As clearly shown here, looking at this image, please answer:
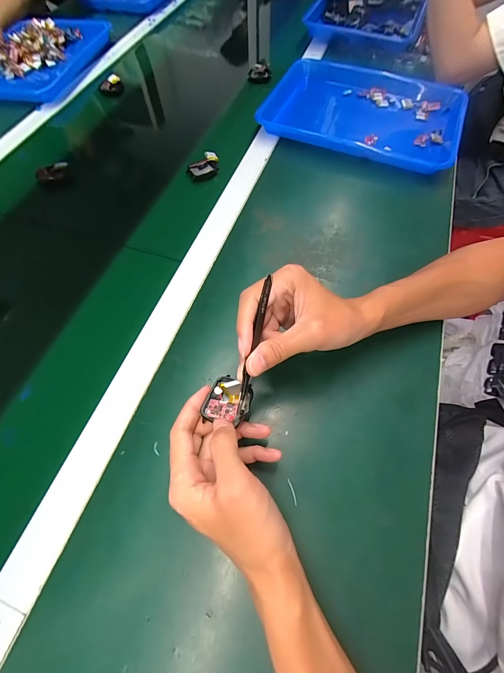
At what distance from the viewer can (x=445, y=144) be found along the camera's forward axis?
20.12 inches

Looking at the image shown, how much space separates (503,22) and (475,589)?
2.716ft

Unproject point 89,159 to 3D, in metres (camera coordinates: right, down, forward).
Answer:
(-0.642, -0.698, 1.186)

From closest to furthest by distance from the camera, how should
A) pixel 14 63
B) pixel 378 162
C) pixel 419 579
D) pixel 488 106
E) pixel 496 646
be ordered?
pixel 419 579, pixel 496 646, pixel 378 162, pixel 14 63, pixel 488 106

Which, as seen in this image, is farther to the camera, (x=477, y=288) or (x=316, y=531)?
(x=477, y=288)

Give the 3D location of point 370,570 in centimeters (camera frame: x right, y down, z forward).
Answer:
(10.1, 20.0, 25.7)

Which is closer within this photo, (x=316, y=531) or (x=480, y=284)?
(x=316, y=531)

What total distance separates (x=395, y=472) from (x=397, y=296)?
0.553 feet

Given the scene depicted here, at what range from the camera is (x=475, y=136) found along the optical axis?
0.744 m

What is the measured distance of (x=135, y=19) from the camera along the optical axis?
2.595 feet

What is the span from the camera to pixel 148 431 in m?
0.308

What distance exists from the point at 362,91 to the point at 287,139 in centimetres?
20.9

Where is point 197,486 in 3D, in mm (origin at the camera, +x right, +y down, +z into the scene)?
(-39, 108, 217)

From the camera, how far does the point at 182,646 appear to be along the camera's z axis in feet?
0.776

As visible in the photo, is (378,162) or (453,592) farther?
(378,162)

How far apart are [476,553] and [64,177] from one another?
2.542 ft

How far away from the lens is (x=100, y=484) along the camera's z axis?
28.5 cm

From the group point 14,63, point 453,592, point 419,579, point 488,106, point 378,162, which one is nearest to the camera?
point 419,579

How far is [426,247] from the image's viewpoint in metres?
0.413

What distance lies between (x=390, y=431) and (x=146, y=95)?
2242 mm

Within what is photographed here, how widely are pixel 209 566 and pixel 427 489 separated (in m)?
0.208

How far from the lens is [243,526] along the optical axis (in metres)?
0.199

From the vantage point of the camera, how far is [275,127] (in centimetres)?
51.1
